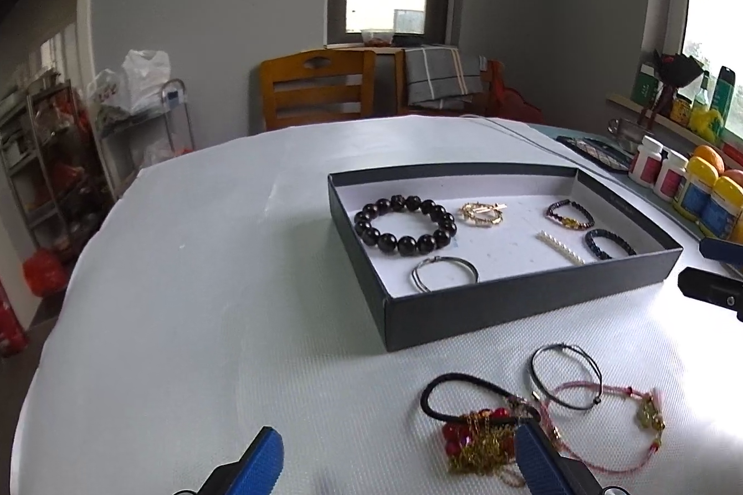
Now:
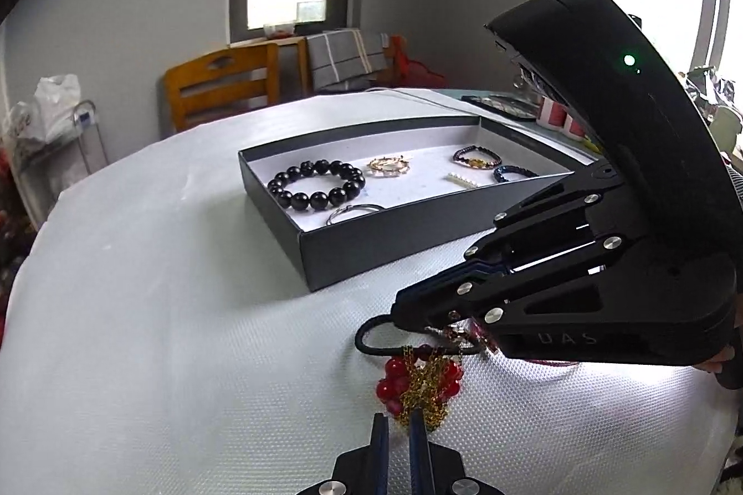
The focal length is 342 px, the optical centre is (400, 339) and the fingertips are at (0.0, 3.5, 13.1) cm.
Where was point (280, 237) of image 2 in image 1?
[362, 281]
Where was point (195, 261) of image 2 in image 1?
[273, 285]
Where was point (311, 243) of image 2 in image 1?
[396, 308]
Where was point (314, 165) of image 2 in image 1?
[405, 200]
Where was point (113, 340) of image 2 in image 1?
[178, 355]
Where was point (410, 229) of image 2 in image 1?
[499, 303]
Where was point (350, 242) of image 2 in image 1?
[437, 310]
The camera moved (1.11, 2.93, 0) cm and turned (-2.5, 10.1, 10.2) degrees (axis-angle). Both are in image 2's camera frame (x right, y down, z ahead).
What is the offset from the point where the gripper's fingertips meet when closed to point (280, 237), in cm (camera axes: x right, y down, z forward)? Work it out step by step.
Match in image 1: (362, 281)
Lens distortion: too large to triangulate
Depth by eye ≈ 20.4 cm
Right of the camera ≈ -7.8 cm
Down from the camera ≈ -6.6 cm
From the fingertips = (right, down, depth) − fingertips = (-7.8, -6.6, 20.4) − (0.0, 3.5, 13.1) = (-7.8, -10.1, 7.3) cm
Would closing now pinch that exact spot? no
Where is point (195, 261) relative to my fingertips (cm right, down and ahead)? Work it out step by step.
Match in image 1: (273, 285)
Lens distortion: too large to triangulate
Depth by eye ≈ 20.5 cm
Right of the camera ≈ -14.4 cm
Down from the camera ≈ -5.5 cm
From the fingertips = (right, down, depth) − fingertips = (-14.4, -5.5, 20.5) − (0.0, 3.5, 13.1) = (-14.4, -9.0, 7.4) cm
Would closing now pinch that exact spot? no
